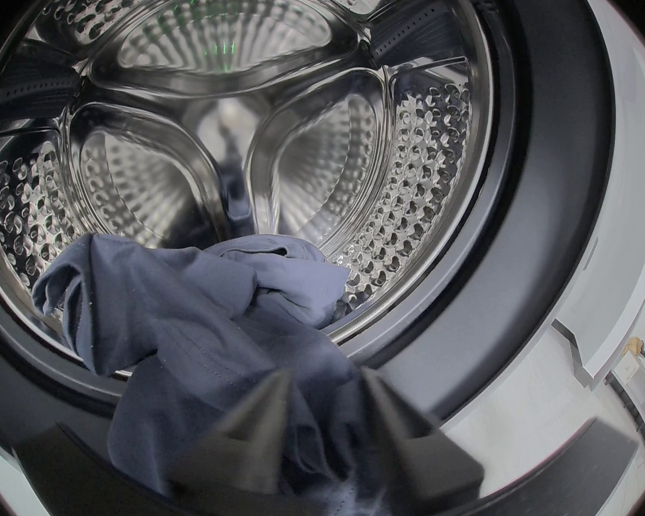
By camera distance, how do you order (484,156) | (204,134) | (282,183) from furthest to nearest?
1. (282,183)
2. (204,134)
3. (484,156)

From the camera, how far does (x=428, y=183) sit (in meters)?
0.23

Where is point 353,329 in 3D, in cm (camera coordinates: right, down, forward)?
(2.2, 5.0, 13.0)

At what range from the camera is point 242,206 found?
0.26m

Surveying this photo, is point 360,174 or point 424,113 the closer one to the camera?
point 424,113

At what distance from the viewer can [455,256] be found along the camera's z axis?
0.358ft

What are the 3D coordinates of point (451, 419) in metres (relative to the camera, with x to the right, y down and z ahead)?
(0.061, 0.075, 0.063)

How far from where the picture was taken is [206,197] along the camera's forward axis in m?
0.24

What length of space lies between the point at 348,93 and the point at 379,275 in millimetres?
277

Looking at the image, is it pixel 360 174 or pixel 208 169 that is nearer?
pixel 208 169

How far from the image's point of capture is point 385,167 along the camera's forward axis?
1.018 feet

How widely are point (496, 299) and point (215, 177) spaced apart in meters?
0.30

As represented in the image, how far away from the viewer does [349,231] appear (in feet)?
1.16

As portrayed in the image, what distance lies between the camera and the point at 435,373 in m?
0.08

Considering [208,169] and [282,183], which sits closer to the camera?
[208,169]

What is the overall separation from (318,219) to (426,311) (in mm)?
265

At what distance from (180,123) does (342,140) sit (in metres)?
0.24

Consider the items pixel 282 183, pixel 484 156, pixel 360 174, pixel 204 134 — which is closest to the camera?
pixel 484 156

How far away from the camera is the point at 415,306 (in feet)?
0.38

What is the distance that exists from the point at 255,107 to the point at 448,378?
31.8cm

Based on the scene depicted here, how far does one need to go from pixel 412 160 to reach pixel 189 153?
30.6 cm

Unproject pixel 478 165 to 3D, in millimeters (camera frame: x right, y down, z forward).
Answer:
(102, -62, 100)

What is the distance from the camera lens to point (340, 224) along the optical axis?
0.36 m
